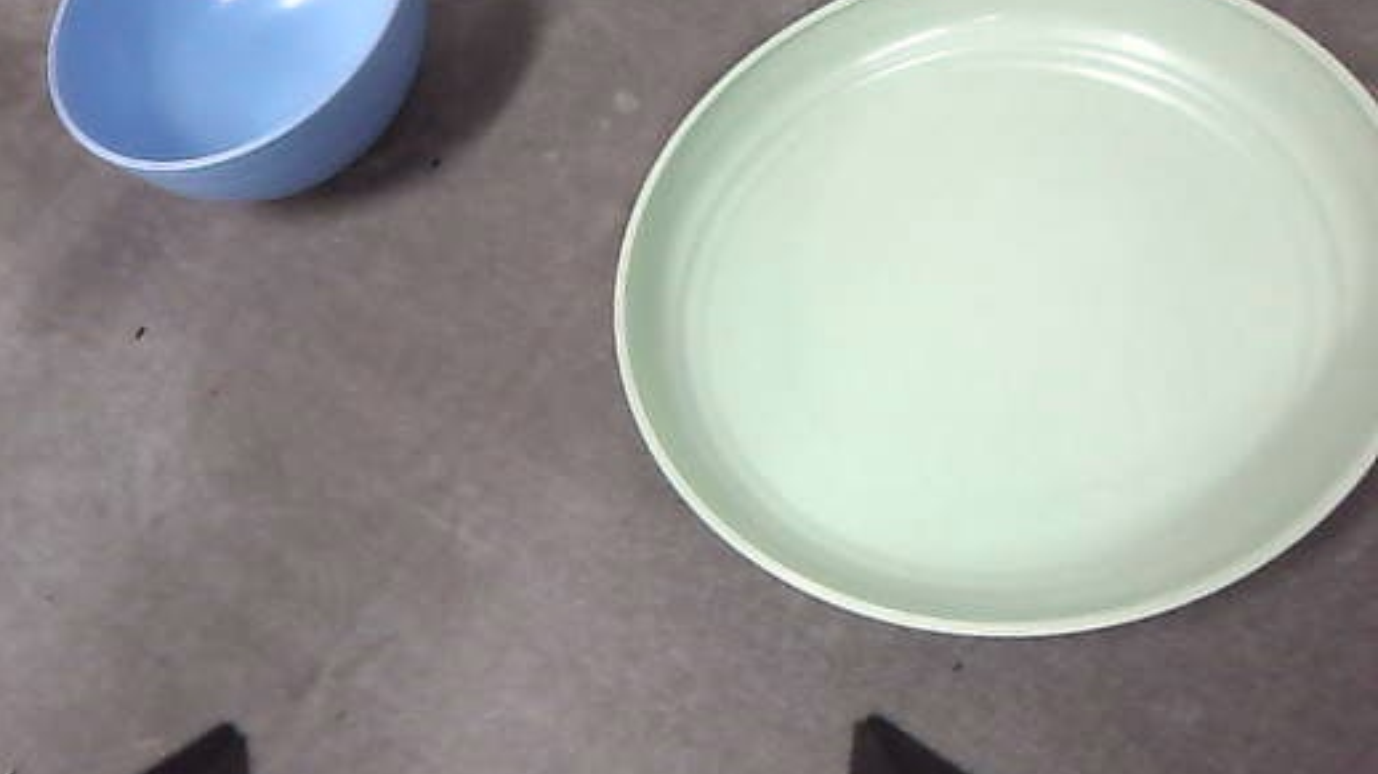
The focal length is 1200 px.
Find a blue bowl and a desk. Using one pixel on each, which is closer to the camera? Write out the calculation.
Blue bowl: at (240, 17), depth ≈ 44.9 cm
Desk: at (424, 610), depth ≈ 35.7 cm
Depths: 35.7 < 44.9
Answer: desk
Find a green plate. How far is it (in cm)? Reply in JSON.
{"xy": [1004, 291], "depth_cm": 33.8}
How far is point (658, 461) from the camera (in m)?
0.326
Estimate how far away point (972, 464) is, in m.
0.322
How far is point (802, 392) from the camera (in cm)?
34.5
